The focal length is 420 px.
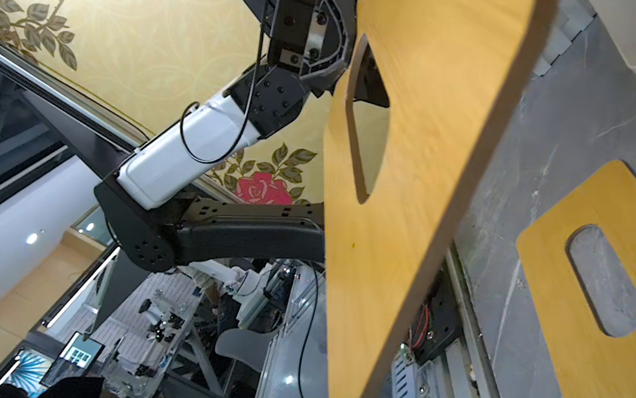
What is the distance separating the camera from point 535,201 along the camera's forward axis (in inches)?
17.45

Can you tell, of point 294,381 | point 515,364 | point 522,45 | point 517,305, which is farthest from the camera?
point 294,381

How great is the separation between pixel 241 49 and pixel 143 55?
0.564 ft

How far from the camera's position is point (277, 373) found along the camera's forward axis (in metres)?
0.819

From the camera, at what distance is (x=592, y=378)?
0.927 feet

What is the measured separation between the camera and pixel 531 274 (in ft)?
1.273

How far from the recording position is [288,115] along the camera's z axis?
36.1 cm

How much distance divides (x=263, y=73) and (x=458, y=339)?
1.020 ft

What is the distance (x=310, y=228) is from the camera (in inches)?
20.51

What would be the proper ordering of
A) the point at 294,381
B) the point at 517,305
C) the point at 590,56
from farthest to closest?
1. the point at 294,381
2. the point at 590,56
3. the point at 517,305

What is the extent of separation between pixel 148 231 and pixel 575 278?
475mm

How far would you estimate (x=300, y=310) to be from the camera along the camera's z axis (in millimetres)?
908

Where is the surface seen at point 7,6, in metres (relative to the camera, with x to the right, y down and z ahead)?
(-0.508, -0.296, 0.741)

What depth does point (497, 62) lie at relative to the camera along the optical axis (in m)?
0.058

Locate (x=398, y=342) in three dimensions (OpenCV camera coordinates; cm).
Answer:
(1.6, 2.5, 7.9)

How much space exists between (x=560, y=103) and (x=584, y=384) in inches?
13.42

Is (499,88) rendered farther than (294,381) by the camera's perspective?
No

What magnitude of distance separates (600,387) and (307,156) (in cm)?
59.8

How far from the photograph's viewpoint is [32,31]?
0.754 m

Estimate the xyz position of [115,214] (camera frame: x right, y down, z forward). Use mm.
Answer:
(-248, 18, 544)

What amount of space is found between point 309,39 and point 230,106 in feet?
0.428

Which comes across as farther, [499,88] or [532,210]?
[532,210]

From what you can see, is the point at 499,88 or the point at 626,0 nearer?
the point at 499,88
